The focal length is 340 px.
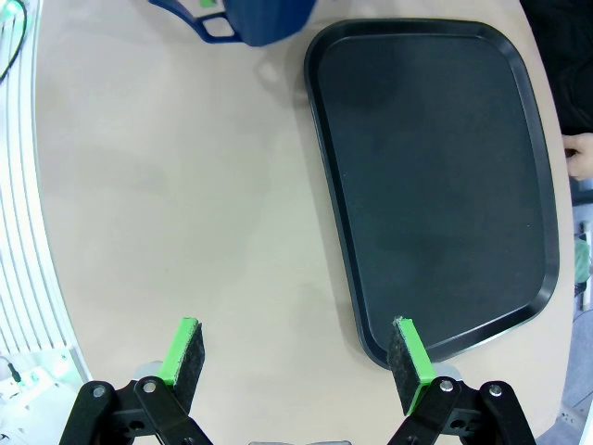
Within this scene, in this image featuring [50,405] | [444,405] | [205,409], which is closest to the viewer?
[444,405]

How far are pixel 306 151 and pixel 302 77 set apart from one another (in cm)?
7.0

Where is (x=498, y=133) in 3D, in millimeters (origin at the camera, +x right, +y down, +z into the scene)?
(215, -104, 306)

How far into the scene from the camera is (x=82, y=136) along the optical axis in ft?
0.869

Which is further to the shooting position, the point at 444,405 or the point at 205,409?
the point at 205,409

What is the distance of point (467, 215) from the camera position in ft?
1.009

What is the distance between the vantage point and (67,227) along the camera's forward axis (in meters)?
0.270

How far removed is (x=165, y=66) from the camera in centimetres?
26.9

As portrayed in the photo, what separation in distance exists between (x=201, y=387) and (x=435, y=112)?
0.356 metres

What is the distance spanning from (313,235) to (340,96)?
0.128m

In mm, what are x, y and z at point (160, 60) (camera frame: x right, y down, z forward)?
(-129, -160, 268)

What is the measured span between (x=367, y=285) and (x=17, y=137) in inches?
21.53

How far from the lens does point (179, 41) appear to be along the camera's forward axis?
0.268 metres

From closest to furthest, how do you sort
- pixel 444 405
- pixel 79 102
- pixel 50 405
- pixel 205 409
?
pixel 444 405 < pixel 79 102 < pixel 205 409 < pixel 50 405

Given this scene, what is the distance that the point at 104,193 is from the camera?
0.272 m

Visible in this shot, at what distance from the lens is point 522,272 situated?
0.322 metres

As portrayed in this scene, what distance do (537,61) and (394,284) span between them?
0.344 metres

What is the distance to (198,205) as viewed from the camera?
0.929 feet

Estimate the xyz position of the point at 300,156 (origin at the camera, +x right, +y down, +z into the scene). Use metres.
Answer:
(0.002, -0.066, 0.289)

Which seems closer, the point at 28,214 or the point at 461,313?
the point at 461,313

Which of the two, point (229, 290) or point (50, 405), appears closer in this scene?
point (229, 290)

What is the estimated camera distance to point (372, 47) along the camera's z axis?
28.4 cm

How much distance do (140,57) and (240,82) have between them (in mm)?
105
